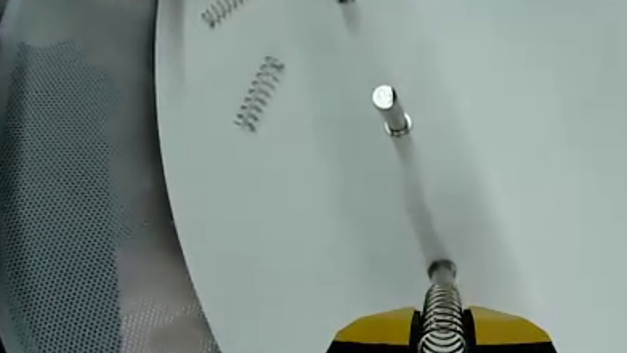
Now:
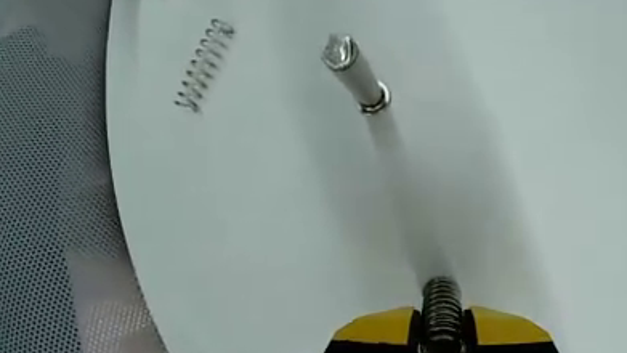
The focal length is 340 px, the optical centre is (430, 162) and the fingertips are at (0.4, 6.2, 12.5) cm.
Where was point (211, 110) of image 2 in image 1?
[267, 132]
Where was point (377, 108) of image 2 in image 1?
[402, 132]
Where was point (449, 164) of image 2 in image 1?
[455, 178]
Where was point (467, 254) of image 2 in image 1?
[469, 258]
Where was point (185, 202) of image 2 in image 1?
[243, 206]
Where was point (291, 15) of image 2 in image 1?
[333, 58]
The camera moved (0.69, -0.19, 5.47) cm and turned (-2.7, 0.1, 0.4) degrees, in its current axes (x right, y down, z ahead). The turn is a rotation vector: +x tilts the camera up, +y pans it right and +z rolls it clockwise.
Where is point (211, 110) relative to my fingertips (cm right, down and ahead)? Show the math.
In image 1: (267, 132)
Lens distortion: too large to triangulate
Estimated depth: about 15.5 cm
Right of the camera: about -11.8 cm
Down from the camera: about -2.8 cm
Offset = (right, down, depth) - fingertips = (-11.8, -2.8, 15.5) - (0.4, 6.2, 12.5) = (-12.2, -9.0, 3.0) cm
If I closed now, would that point be between the fingertips? no
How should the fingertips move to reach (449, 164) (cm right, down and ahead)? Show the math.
In image 1: (455, 178)
Lens distortion: small
Corrected for the turn = (455, 178) rotated by (2.7, -0.1, -0.4) degrees = (454, 162)
Shift in x = 454 - 449 = 5 px, too small to triangulate
Estimated depth: about 15.0 cm
Right of the camera = (x - centre x) * depth / focal length = (449 - 430) * 15.0 / 340 = 0.8 cm
Down from the camera = (y - centre y) * depth / focal length = (164 - 162) * 15.0 / 340 = 0.1 cm
Offset = (right, down, depth) - fingertips = (0.8, 0.1, 15.0) - (0.4, 6.2, 12.5) = (0.4, -6.1, 2.5) cm
If I closed now, would that point be between the fingertips? no
